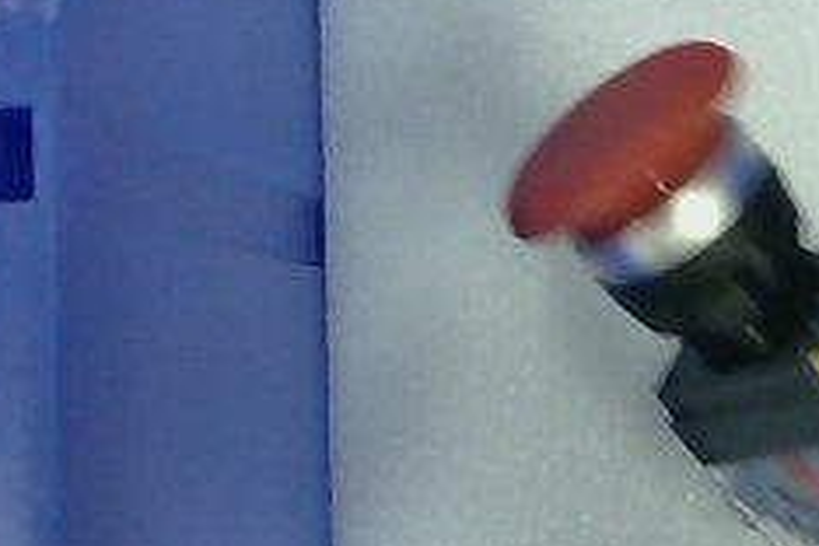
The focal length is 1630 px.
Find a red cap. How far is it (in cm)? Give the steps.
Location: (645, 134)
Edges: (520, 237), (730, 57)
Size in pixels = sqrt((730 - 520)^2 + (237 - 57)^2) = 277 px
True size: about 4.0 cm
Distance = focal length * true size / size in pixels = 1630 * 4.0 / 277 = 23.5 cm
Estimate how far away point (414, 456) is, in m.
0.27
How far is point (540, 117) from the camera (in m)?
0.28
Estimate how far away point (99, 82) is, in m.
0.19
